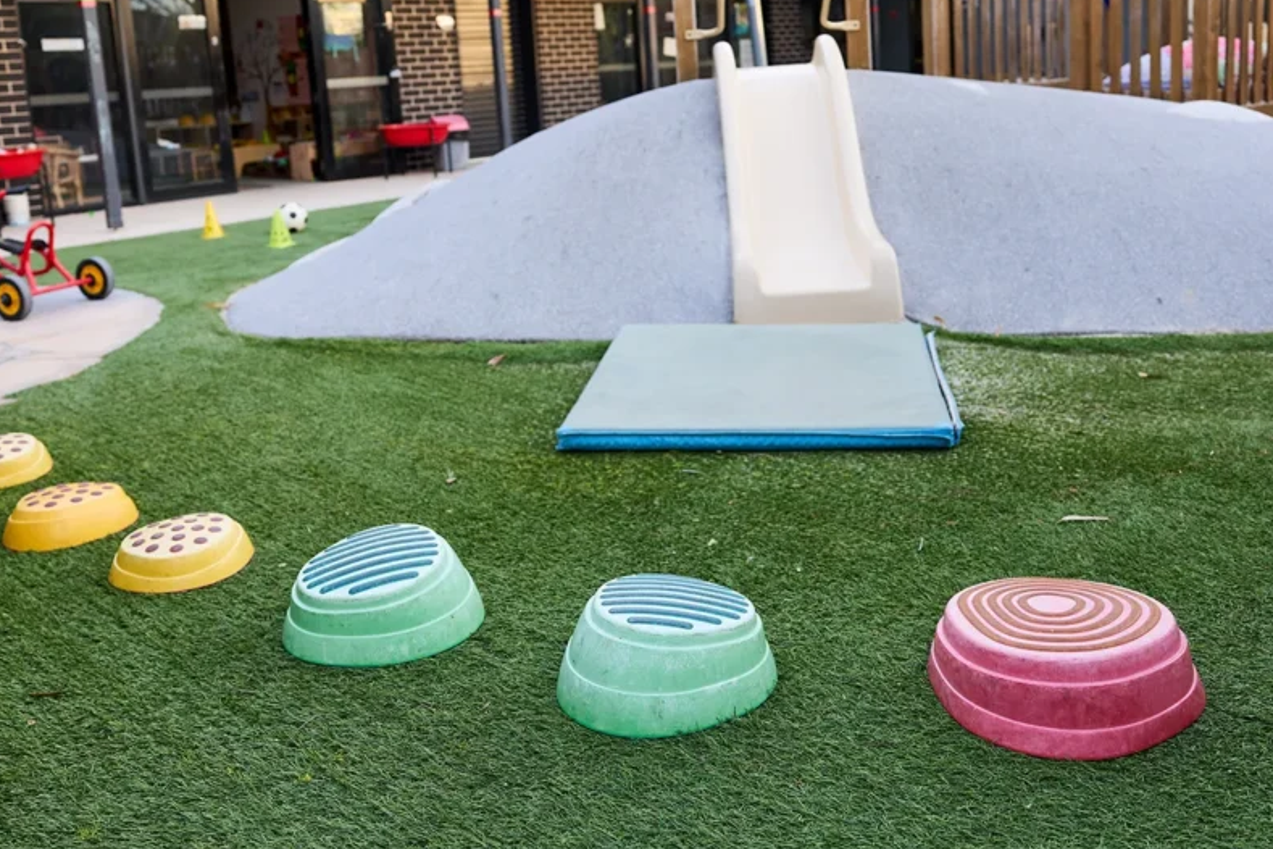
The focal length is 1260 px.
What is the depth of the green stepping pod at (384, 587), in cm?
231.1
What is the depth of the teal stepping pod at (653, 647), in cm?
202.5
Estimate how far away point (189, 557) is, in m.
2.691
